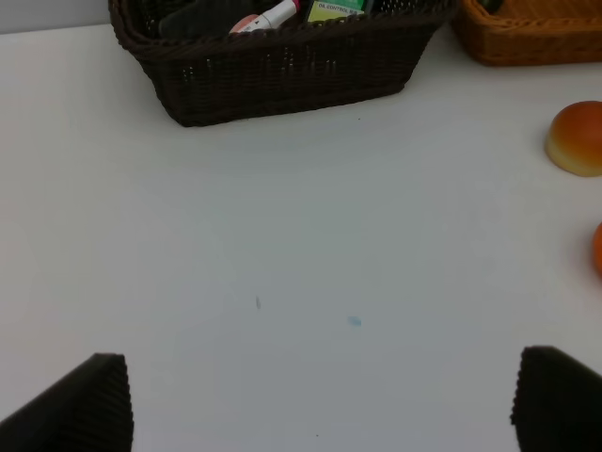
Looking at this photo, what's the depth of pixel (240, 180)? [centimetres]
About 49.8 centimetres
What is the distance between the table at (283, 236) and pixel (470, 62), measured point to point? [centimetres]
About 31.4 centimetres
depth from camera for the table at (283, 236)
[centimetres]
About 46.5 centimetres
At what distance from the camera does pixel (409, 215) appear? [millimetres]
About 488 millimetres
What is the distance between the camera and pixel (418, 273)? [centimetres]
About 45.2 centimetres
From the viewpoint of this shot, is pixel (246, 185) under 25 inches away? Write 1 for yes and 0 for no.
1
